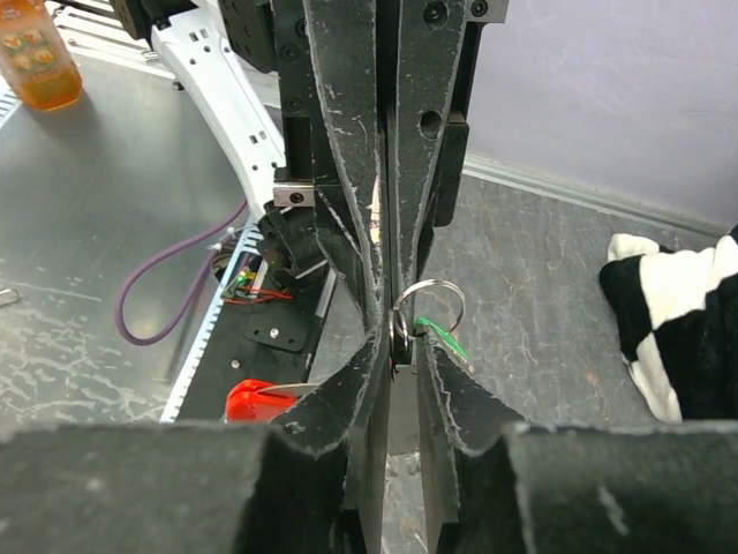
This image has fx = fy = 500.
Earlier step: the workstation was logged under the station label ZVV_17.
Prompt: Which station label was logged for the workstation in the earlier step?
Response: The station label logged was ZVV_17.

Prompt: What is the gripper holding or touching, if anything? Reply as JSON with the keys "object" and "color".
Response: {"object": "ring", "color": "silver"}

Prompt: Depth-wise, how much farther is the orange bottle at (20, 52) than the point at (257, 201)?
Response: Around 13 cm deeper.

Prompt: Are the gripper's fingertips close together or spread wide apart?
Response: Close together

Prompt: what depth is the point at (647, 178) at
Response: The point at (647, 178) sits about 75 cm away.

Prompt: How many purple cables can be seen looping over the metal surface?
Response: There is one purple cable.

